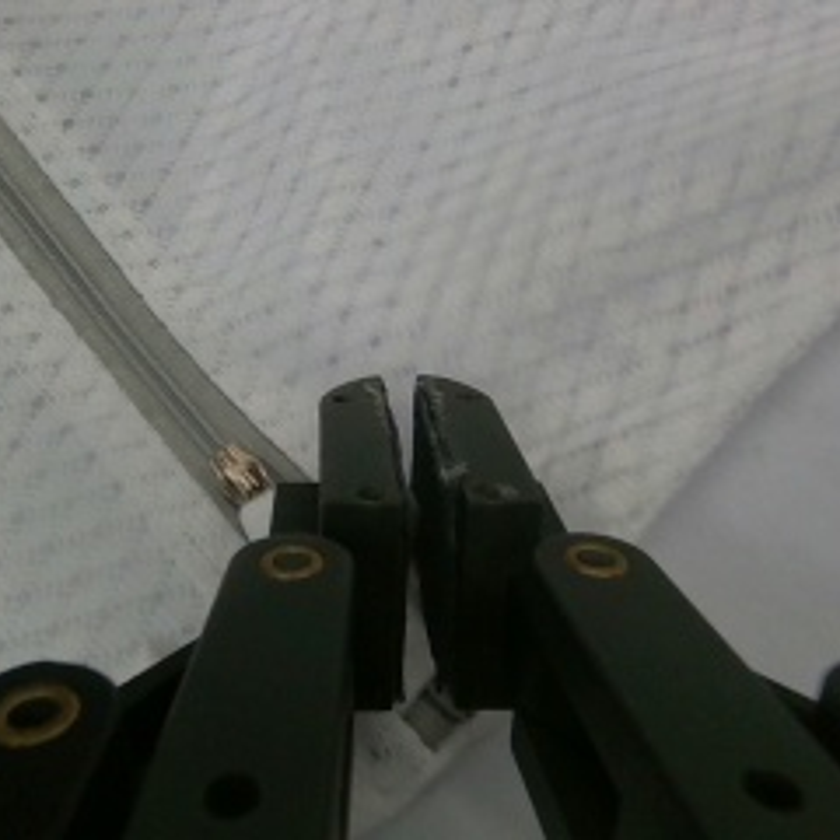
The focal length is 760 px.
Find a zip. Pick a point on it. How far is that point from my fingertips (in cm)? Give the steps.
Where the fingertips would meet: pixel (416, 463), depth ≈ 11.2 cm
Zip: pixel (50, 246), depth ≈ 13.8 cm
Forward = object depth - fingertip depth = 13.8 - 11.2 = 2.6 cm
Right of the fingertips ≈ -6.4 cm
Down from the fingertips ≈ -3.8 cm
Distance = √(forward² + right² + down²) = √(2.6² + (-6.4)² + (-3.8)²) = 7.9 cm
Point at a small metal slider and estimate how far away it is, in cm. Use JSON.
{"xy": [239, 470], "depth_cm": 10.7}
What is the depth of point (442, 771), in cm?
8.8
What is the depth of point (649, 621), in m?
0.061
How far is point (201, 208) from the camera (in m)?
0.138
